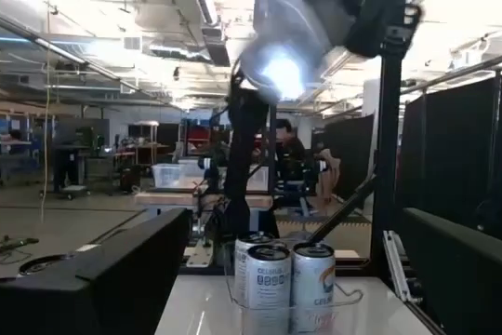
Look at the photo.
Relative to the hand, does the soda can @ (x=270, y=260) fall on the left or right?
Left, as far as I can tell.
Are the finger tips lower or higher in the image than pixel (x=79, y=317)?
The finger tips are higher in the image.
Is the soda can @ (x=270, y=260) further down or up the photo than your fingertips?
In the photo, the soda can @ (x=270, y=260) appears further down.
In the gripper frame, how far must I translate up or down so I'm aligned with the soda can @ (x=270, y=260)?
Estimate: 16.8 centimetres down.
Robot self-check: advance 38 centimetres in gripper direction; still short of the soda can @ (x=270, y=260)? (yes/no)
No
